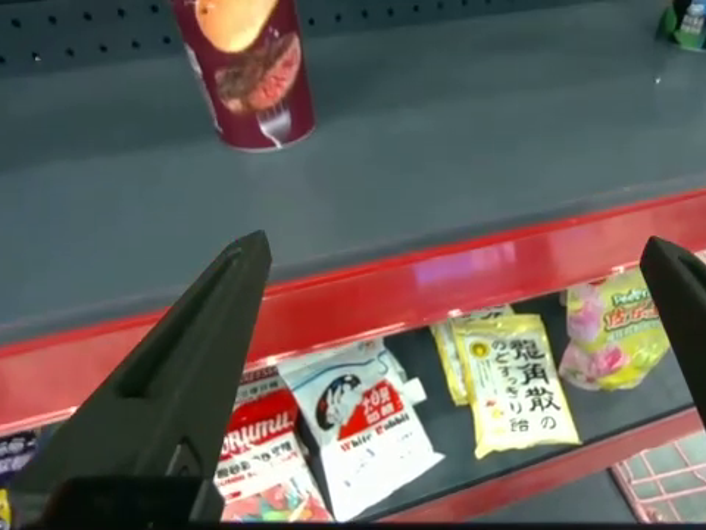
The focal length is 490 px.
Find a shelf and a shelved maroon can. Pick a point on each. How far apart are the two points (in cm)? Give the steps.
Shelf: pixel (466, 273), depth ≈ 25.5 cm
Shelved maroon can: pixel (255, 74), depth ≈ 27.6 cm
Difference in the image plane ≈ 16.5 cm
Depth difference = 27.6 - 25.5 = 2.1 cm
Distance = √(difference in the image plane² + depth difference²) = √(16.5² + 2.1²) = 16.6 cm
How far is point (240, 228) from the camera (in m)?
0.26
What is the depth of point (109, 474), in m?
0.06
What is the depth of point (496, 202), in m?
0.27
